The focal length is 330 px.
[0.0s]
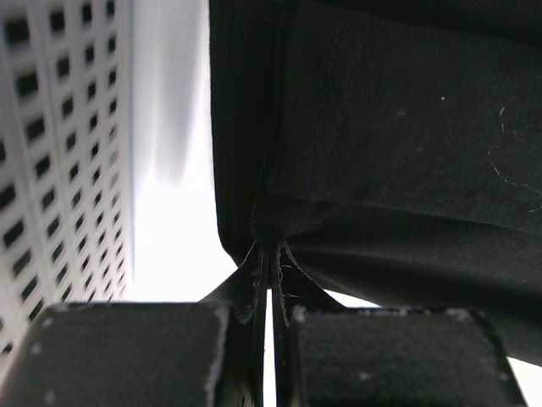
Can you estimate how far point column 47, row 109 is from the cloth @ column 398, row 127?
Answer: Taking depth into account, the cloth @ column 398, row 127 and point column 47, row 109 are 105 mm apart.
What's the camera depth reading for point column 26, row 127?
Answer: The z-distance from the camera to point column 26, row 127 is 72 mm.
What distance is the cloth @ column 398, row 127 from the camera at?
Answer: From where the picture was taken, the cloth @ column 398, row 127 is about 115 mm away.
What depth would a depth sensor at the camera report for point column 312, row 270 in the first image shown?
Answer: The distance from the camera to point column 312, row 270 in the first image shown is 154 mm.
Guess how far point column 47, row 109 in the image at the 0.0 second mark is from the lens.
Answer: In camera coordinates, point column 47, row 109 in the image at the 0.0 second mark has a depth of 78 mm.
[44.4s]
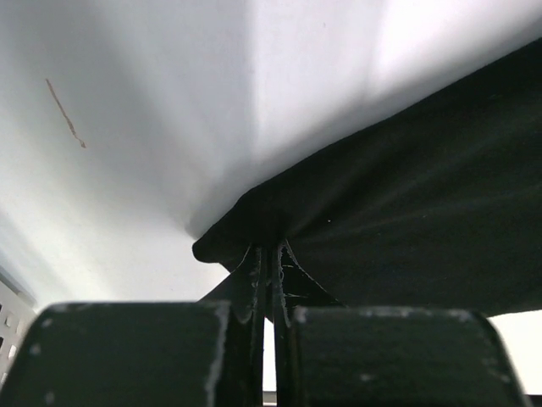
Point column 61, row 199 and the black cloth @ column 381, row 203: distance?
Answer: The straight-line distance between point column 61, row 199 and the black cloth @ column 381, row 203 is 132 mm.
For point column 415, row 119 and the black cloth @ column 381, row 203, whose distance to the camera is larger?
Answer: Between point column 415, row 119 and the black cloth @ column 381, row 203, the object deeper in the scene is the black cloth @ column 381, row 203.
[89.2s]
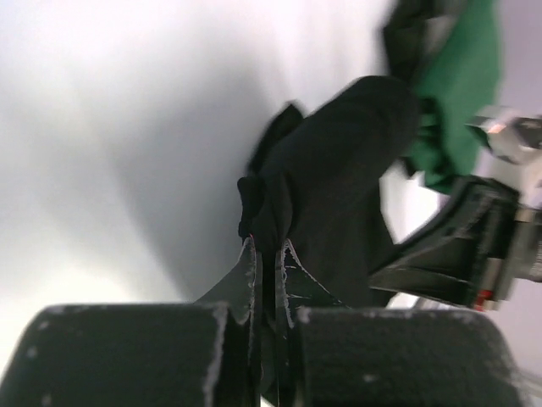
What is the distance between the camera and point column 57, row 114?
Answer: The depth of point column 57, row 114 is 162 mm.
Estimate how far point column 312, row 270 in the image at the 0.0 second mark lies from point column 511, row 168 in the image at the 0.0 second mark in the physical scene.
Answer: The vector from point column 511, row 168 in the image at the 0.0 second mark to point column 312, row 270 in the image at the 0.0 second mark has a length of 88 mm.
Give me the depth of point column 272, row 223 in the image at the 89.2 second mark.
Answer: Looking through the camera, point column 272, row 223 in the image at the 89.2 second mark is about 132 mm away.
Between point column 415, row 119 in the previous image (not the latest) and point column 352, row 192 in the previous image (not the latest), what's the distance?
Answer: Point column 415, row 119 in the previous image (not the latest) and point column 352, row 192 in the previous image (not the latest) are 34 mm apart.
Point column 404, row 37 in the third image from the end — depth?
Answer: The camera is separated from point column 404, row 37 in the third image from the end by 102 mm.
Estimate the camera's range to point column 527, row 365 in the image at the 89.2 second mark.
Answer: Point column 527, row 365 in the image at the 89.2 second mark sits 700 mm from the camera.
